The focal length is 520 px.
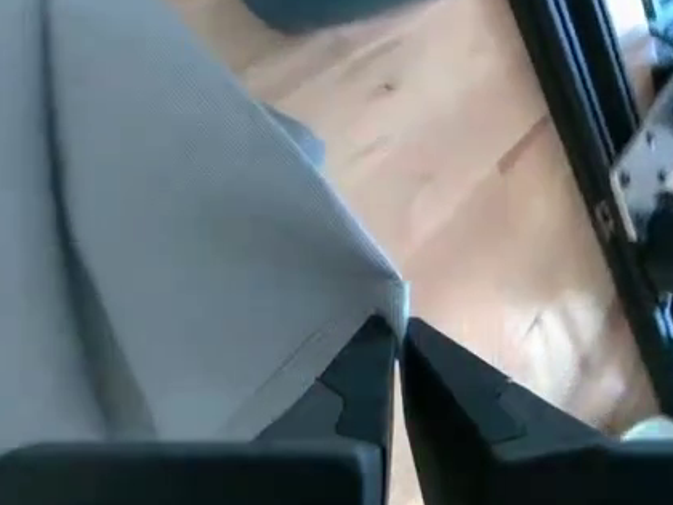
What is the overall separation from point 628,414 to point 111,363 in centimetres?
36.0

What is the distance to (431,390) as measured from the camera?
0.258 ft

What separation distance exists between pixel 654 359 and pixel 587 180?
0.149 meters

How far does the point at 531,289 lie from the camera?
0.295 metres

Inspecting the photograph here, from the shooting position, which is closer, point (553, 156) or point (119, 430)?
point (119, 430)

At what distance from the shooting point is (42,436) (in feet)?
0.466

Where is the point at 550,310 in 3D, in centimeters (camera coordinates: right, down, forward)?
(12.8, 3.5, 30.6)

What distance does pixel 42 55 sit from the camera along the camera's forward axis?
5.69 inches

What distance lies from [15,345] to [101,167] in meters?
0.052

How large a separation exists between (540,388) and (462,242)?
0.107 m

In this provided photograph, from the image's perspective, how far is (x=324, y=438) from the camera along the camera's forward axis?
5.9 cm

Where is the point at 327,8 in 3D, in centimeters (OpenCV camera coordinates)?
(-0.3, -8.3, 17.6)

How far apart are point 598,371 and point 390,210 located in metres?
0.212

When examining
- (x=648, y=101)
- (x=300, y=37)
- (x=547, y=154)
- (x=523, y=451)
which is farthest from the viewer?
(x=648, y=101)

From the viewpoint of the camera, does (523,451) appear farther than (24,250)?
No

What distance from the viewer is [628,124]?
0.329m

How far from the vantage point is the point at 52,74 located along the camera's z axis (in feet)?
0.476

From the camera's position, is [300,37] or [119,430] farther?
[300,37]

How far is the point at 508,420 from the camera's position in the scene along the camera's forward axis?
0.063 meters

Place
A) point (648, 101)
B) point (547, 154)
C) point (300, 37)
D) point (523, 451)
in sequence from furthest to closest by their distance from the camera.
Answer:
1. point (648, 101)
2. point (547, 154)
3. point (300, 37)
4. point (523, 451)

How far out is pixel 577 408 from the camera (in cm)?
32.2

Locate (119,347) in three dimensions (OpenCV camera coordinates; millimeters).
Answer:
(-62, 27, 151)
